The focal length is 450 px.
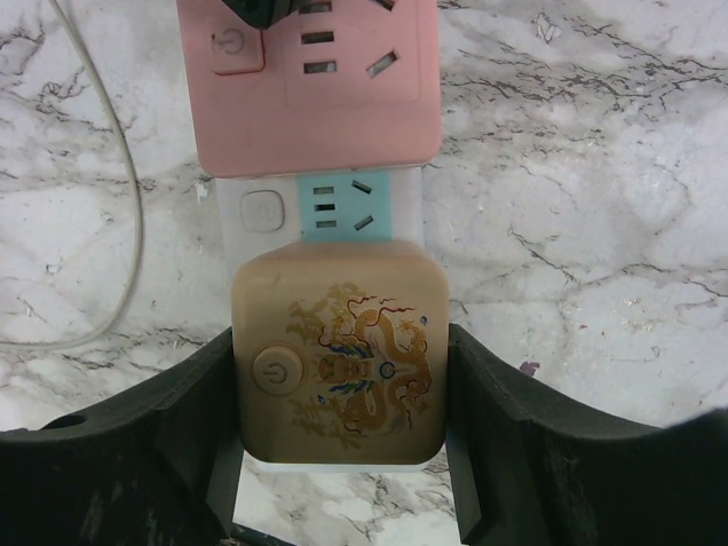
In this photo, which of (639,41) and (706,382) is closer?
(639,41)

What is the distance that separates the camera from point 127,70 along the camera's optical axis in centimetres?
20.3

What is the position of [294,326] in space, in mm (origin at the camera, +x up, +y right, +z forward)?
(-14, -17, 114)

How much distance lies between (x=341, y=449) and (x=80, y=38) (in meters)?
0.215

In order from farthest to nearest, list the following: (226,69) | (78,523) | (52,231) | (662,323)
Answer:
(52,231) > (662,323) > (226,69) > (78,523)

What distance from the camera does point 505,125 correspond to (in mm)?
182

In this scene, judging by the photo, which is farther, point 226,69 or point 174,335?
point 174,335

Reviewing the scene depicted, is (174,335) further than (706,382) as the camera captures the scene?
Yes

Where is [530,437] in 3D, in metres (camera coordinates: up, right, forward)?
(-0.024, 0.025, 0.065)

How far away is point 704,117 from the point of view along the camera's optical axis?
0.170 m

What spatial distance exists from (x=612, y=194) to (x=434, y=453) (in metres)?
0.132

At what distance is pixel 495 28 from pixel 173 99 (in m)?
0.141

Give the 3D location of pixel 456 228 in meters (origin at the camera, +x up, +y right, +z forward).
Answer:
(0.019, 0.040, 0.194)

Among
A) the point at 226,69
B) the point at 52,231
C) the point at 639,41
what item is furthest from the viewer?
the point at 52,231

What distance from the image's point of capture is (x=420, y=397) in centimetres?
11.5

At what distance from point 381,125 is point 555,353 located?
140 millimetres

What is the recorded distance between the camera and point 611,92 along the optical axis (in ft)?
0.568

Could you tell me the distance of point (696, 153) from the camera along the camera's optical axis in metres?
0.173

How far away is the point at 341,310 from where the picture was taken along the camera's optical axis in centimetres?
11.4

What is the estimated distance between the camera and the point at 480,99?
0.182 meters

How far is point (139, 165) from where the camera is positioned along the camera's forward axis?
0.212 meters

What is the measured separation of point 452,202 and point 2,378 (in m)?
0.268

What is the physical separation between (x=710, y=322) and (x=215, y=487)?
7.88 inches
